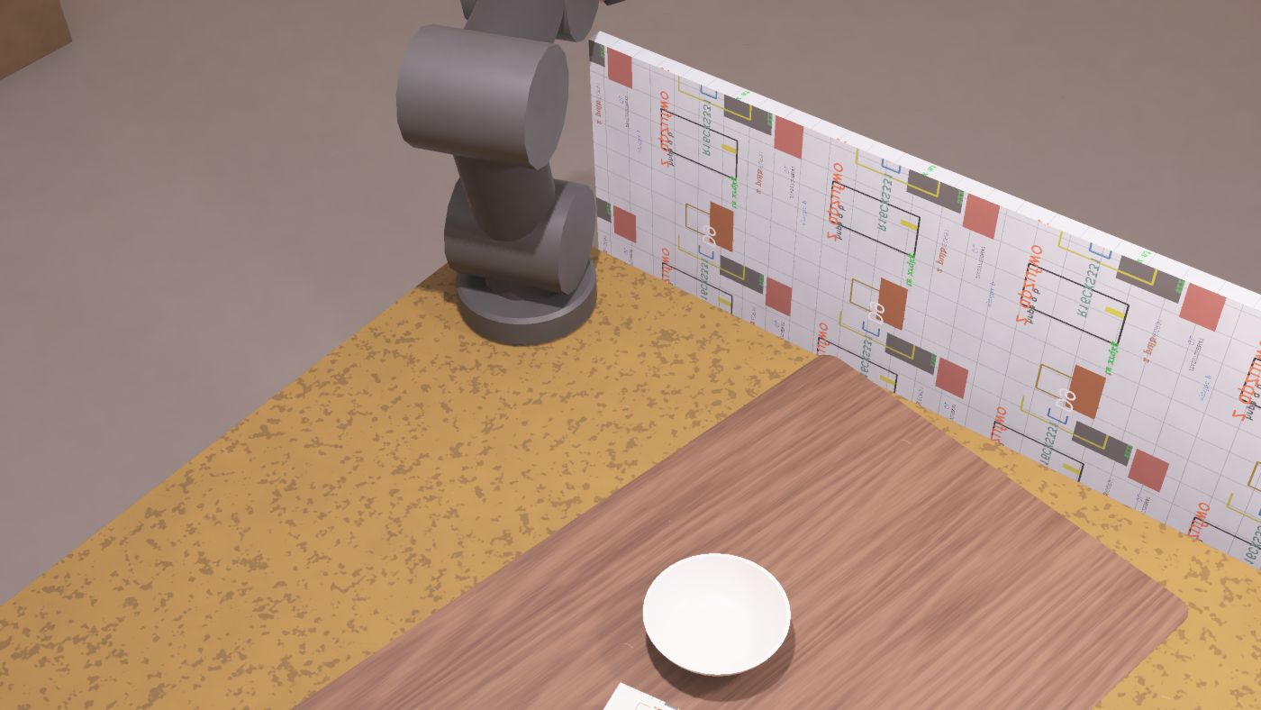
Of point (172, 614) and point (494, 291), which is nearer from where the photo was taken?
point (172, 614)

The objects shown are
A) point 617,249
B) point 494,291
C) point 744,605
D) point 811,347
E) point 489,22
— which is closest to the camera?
point 744,605

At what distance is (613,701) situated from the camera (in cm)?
110.5

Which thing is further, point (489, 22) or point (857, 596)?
point (489, 22)

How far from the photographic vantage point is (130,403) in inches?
99.34

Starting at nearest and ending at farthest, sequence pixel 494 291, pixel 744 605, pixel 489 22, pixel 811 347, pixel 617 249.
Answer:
pixel 744 605
pixel 489 22
pixel 494 291
pixel 811 347
pixel 617 249

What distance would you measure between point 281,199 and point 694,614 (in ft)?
6.404

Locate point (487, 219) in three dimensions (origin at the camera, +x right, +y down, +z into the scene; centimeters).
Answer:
(-13.0, -12.3, 134.1)

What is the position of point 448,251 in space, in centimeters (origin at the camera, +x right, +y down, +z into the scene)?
(-17.2, -9.7, 139.0)

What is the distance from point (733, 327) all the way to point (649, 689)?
420 millimetres

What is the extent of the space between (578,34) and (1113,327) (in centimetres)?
59.4

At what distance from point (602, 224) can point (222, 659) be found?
75.6cm

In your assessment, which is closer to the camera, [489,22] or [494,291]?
[489,22]

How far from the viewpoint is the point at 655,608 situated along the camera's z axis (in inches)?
46.27

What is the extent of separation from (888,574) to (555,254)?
41.5 centimetres

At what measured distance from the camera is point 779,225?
1.559 meters

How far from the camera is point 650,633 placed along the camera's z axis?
114.6cm

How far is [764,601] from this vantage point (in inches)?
46.67

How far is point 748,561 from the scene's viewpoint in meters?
1.194

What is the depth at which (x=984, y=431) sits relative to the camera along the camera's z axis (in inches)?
60.77

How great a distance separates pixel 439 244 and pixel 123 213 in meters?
0.642

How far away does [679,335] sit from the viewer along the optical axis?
1435 mm

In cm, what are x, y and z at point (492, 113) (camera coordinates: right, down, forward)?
(-11.2, -19.6, 120.0)
